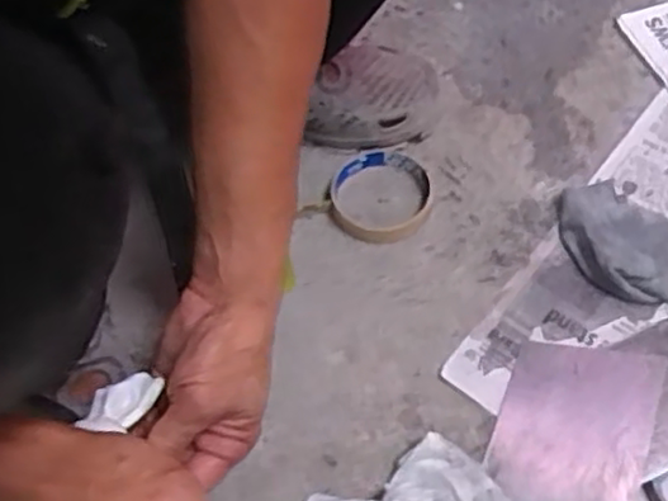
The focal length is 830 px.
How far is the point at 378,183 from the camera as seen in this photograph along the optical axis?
69.5cm

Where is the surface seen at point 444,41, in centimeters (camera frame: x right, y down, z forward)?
(10.3, -19.6, 76.2)

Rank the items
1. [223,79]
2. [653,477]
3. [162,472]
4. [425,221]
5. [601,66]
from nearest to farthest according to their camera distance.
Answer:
[162,472]
[223,79]
[653,477]
[425,221]
[601,66]

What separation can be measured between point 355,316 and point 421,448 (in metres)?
0.12

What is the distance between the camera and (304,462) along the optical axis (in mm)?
564

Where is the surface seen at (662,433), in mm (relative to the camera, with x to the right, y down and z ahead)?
(216, 120, 543)

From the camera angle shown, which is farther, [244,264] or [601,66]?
[601,66]

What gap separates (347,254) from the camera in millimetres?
652

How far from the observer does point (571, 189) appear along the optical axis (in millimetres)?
648

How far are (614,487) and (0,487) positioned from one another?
364mm

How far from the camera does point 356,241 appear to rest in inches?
25.77

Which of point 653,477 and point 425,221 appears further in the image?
point 425,221

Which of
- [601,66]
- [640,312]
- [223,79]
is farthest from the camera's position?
[601,66]

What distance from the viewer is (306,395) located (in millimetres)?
595

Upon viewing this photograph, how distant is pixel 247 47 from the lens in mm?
422

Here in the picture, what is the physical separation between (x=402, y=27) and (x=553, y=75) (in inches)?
5.85

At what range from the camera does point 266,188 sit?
0.45 metres

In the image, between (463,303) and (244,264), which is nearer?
(244,264)

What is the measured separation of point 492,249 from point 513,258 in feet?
0.06

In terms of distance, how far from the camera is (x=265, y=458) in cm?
56.2

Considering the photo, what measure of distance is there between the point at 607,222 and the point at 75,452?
414 mm

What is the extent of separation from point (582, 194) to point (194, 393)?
351mm

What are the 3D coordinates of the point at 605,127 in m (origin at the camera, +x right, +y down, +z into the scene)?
(0.235, -0.106, 0.701)
